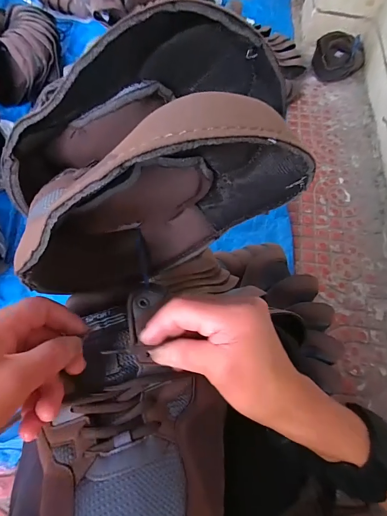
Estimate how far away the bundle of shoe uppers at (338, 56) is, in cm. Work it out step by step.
Edges: (311, 59), (364, 59)
Actual size ≈ 19.8 cm
Size in pixels = 364 − 311 = 53 px
Focal length ≈ 320 px
Depth = focal length × actual size / size in pixels = 320 × 19.8 / 53 = 119.5 cm
